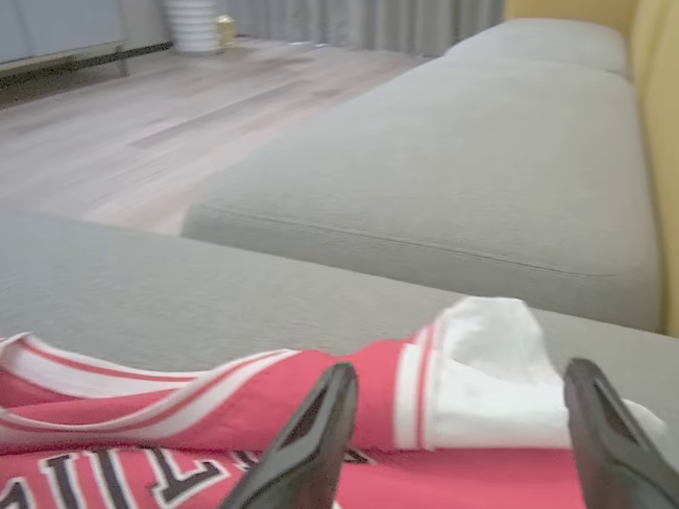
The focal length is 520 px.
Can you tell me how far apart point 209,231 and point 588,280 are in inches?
16.50

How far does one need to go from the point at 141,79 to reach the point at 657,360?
2.950 meters

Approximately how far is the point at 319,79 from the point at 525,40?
1.363 meters

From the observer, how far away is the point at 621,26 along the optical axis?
2.249 metres

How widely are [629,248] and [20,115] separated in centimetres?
241.1

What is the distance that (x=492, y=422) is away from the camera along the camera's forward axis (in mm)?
209

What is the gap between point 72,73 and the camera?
3.011 meters

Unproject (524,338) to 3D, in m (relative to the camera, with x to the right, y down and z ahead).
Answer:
(0.100, 0.045, 0.267)

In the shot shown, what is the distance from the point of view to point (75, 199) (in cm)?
155.0

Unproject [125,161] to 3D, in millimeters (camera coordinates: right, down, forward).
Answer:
(-643, -275, 1820)

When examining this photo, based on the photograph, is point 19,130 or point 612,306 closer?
point 612,306

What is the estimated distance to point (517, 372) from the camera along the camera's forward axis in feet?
0.840

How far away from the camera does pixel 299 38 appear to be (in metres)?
3.959

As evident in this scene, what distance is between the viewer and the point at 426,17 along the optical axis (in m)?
3.520

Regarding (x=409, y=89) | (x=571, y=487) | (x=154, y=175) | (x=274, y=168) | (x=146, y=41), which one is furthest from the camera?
(x=146, y=41)

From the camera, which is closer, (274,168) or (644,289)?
(644,289)

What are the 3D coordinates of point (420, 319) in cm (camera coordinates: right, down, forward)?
(5.4, 4.3, 34.1)

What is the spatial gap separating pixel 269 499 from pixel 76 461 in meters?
0.190

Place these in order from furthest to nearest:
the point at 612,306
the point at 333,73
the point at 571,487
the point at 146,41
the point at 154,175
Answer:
the point at 146,41
the point at 333,73
the point at 154,175
the point at 612,306
the point at 571,487

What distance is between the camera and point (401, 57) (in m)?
3.535

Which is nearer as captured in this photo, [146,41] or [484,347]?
[484,347]

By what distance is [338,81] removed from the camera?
9.286 feet

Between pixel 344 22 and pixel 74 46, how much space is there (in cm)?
176.6
